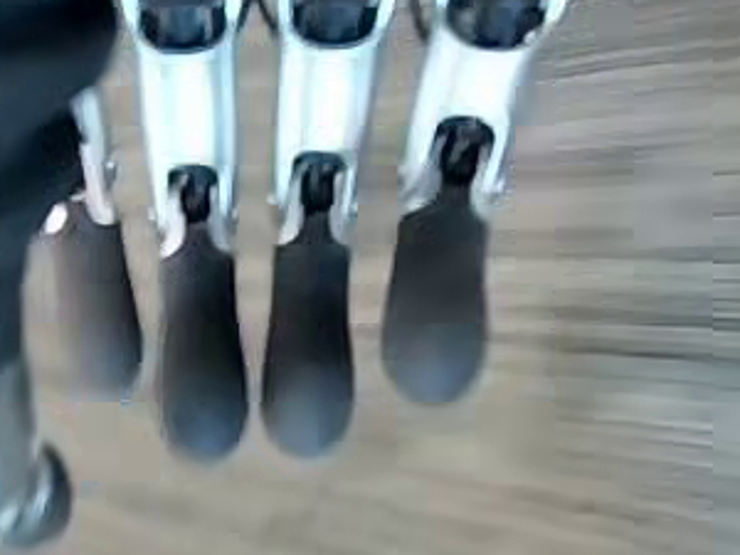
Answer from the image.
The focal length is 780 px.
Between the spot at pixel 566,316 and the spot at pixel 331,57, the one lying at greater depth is the spot at pixel 566,316.
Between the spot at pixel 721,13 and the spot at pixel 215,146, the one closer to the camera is the spot at pixel 215,146.
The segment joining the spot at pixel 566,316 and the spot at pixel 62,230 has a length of 20.9 inches.
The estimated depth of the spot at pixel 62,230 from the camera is 5.8 inches.
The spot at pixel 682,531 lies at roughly 22.9 inches from the camera.
